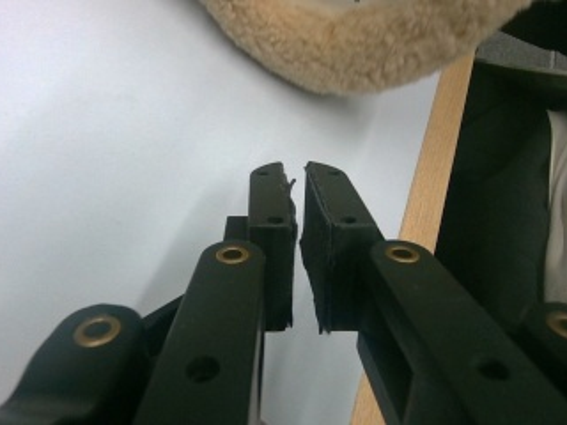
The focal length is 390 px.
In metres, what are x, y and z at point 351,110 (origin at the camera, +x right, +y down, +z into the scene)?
(0.031, -0.046, 0.176)

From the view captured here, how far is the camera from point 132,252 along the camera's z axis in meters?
0.121

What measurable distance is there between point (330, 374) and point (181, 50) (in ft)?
0.455

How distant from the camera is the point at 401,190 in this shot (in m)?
0.165

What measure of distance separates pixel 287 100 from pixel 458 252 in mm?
120

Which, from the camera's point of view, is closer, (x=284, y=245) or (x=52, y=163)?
(x=284, y=245)

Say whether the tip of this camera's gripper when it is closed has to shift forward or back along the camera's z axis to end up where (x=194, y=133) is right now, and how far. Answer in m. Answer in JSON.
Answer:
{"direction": "forward", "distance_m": 0.038}

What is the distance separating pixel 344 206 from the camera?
0.091m

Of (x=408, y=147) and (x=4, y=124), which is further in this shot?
(x=408, y=147)

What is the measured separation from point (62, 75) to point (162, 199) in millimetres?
62

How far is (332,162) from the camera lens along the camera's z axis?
160mm

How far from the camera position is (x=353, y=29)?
147 millimetres

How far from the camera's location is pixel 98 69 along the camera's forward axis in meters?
0.145

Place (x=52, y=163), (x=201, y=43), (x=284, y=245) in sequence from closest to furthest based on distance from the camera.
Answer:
(x=284, y=245) < (x=52, y=163) < (x=201, y=43)

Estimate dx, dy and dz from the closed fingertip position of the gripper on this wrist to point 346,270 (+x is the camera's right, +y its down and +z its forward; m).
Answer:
(0.013, 0.017, -0.023)

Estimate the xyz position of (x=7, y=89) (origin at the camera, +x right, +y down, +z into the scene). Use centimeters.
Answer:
(-9.7, -4.3, 13.1)

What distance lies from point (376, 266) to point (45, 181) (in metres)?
0.109

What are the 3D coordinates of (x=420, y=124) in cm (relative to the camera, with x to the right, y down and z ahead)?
(6.5, -4.2, 18.5)

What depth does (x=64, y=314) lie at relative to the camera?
109 mm

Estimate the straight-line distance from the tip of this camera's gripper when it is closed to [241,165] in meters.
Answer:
0.044

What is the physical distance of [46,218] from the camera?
0.385 feet

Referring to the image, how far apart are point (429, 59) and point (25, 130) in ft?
0.471

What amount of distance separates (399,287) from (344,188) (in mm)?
38

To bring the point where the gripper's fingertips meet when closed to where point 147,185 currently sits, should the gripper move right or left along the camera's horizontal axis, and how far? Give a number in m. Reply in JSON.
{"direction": "left", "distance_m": 0.048}

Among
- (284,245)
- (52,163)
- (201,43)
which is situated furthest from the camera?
(201,43)

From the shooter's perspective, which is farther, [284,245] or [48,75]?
[48,75]

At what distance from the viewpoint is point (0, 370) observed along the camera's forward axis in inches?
3.88
